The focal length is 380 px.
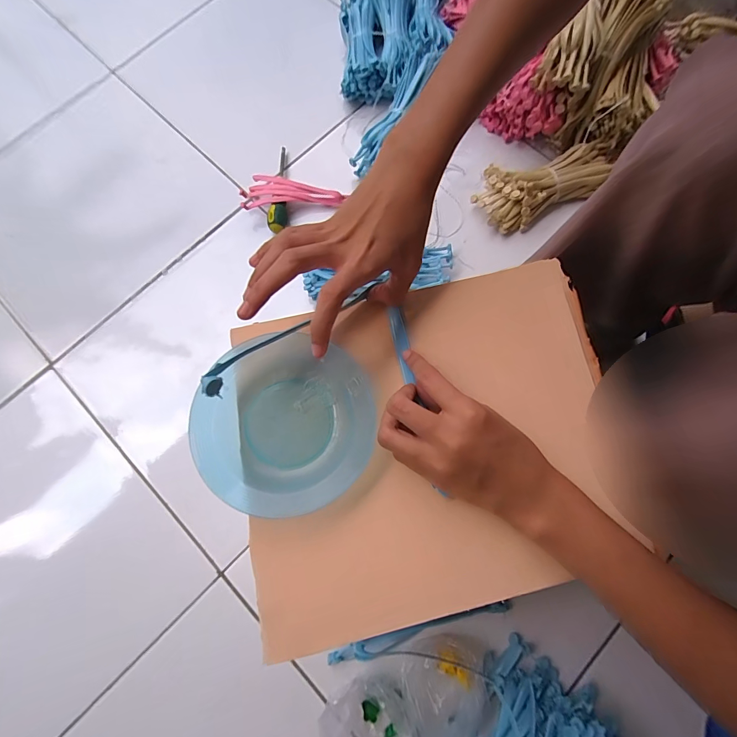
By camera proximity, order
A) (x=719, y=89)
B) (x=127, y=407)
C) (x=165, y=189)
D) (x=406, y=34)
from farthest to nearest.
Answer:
1. (x=165, y=189)
2. (x=406, y=34)
3. (x=127, y=407)
4. (x=719, y=89)

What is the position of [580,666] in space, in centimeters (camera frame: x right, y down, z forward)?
(25.6, 36.0, 45.5)

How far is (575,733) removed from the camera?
378mm

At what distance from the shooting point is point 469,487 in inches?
9.69

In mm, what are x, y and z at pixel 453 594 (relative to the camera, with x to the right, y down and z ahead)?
(60, 160, 266)

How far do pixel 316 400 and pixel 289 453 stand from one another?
45 millimetres

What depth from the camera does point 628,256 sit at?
0.954 ft

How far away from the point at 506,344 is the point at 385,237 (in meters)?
0.138

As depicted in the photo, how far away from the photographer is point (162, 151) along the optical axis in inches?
36.66

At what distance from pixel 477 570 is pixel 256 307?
242 millimetres

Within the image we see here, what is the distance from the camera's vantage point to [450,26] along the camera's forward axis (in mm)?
659

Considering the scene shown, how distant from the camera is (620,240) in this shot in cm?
28.6

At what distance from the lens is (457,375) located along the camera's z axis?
31.3 centimetres

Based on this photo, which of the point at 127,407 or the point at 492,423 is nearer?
the point at 492,423

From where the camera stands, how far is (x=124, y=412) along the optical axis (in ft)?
1.800

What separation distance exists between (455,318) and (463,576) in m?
0.199

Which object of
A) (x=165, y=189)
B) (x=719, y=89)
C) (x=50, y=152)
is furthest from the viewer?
(x=165, y=189)

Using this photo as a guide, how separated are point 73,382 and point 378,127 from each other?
59.2 centimetres

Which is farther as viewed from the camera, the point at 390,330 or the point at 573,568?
the point at 390,330

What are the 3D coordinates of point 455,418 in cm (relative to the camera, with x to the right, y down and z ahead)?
(5.6, 3.3, 24.4)

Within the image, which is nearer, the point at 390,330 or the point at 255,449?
the point at 255,449

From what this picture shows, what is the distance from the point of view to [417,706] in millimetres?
414

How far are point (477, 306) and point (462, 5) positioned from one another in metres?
0.642
